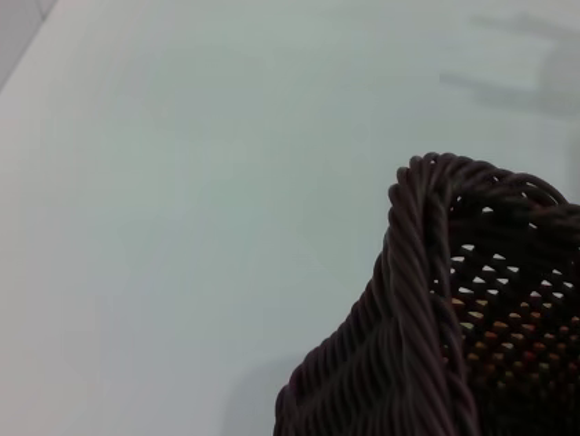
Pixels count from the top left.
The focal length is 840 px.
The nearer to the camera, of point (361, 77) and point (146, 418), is point (146, 418).
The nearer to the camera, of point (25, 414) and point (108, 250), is point (25, 414).
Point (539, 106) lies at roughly 59 centimetres from the camera.
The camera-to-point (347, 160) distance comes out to 56 centimetres.
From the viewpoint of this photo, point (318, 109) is 60 centimetres away.
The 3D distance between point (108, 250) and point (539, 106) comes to 31 centimetres.
